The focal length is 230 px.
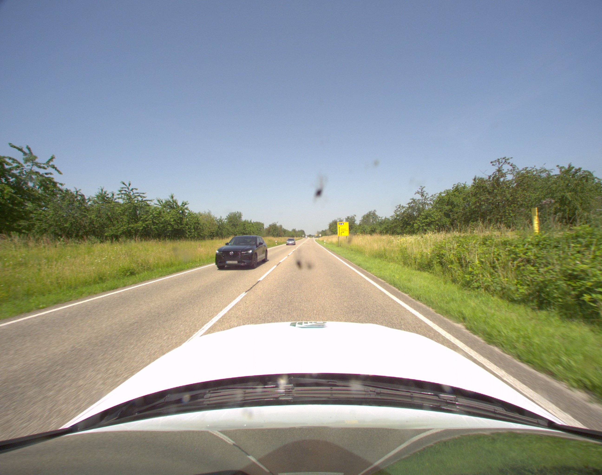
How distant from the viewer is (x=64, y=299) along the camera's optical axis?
5.91m

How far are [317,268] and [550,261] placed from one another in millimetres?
7866

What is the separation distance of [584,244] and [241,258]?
1175cm

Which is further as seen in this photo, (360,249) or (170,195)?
(170,195)

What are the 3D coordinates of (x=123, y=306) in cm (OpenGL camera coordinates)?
(-418, -160, -519)

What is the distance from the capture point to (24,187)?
14.6 meters

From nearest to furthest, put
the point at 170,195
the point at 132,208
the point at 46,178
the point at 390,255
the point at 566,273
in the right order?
the point at 566,273
the point at 390,255
the point at 46,178
the point at 132,208
the point at 170,195

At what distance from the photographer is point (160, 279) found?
8585 millimetres

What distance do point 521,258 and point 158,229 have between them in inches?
1203

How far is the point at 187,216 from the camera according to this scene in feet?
107

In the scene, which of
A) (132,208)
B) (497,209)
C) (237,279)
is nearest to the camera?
(237,279)

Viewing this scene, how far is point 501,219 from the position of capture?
2018cm

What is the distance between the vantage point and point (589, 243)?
5122 mm

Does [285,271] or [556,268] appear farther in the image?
[285,271]

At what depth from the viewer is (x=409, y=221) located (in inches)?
1439

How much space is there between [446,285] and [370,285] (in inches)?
82.6

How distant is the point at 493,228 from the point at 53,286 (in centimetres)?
1537

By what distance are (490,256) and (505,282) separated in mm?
1373

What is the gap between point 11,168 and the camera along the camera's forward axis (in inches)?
534

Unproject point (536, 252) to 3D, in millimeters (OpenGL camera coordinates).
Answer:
(5660, -389, -5514)

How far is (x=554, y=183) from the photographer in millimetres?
23242

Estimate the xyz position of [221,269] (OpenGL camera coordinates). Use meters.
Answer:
(-4.12, -1.65, -11.13)

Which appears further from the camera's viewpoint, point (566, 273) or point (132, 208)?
point (132, 208)
